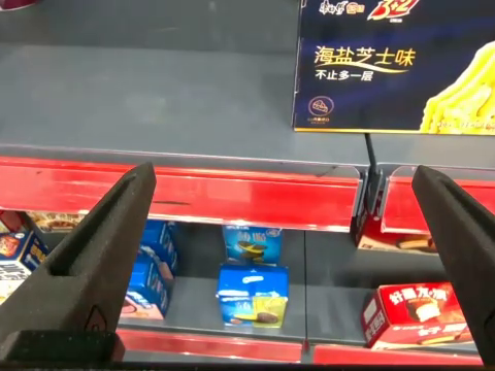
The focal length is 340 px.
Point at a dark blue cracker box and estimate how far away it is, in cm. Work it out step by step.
Position in the image: (254, 287)
Edge pixels: (216, 295), (287, 297)
Size in pixels = √((287 − 216)² + (297 − 295)²) = 71 px
Actual size ≈ 9.8 cm
Distance from the camera = focal length × actual size / size in pixels = 340 × 9.8 / 71 = 46.9 cm
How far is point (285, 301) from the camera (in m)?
0.483
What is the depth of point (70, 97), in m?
0.279
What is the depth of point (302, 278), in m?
0.623
